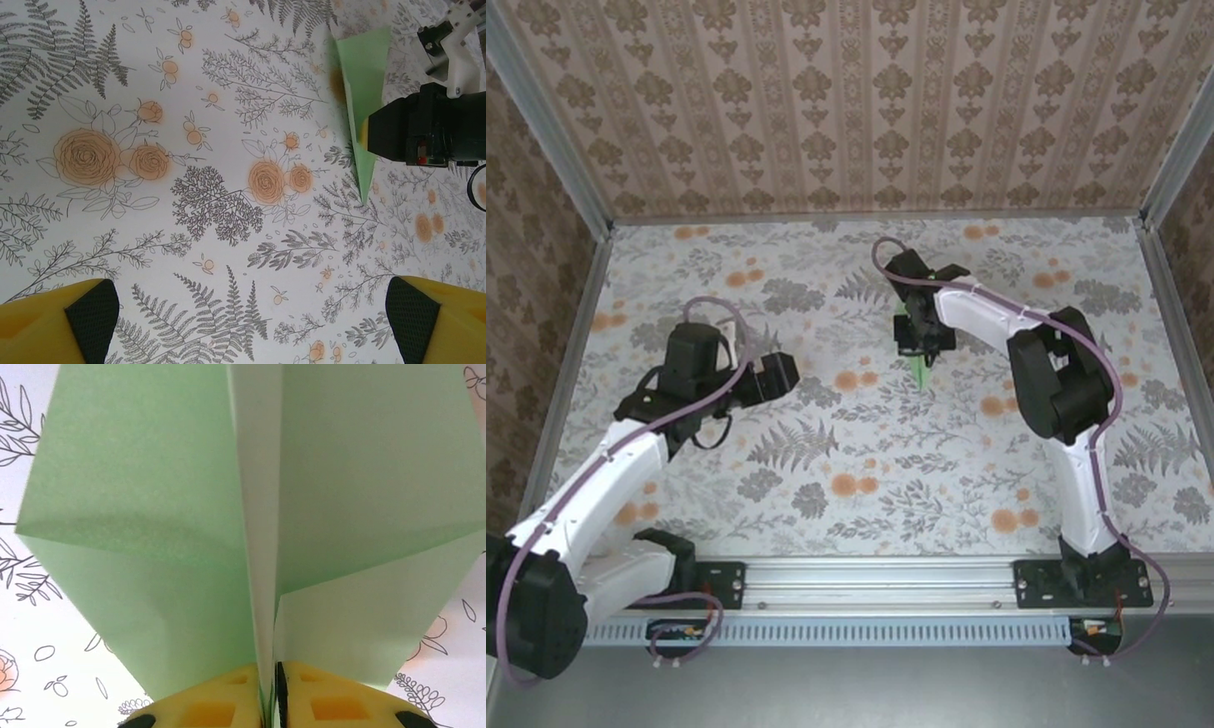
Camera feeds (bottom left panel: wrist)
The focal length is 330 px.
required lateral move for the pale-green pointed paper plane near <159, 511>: Left
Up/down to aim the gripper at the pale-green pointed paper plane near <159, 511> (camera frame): Up
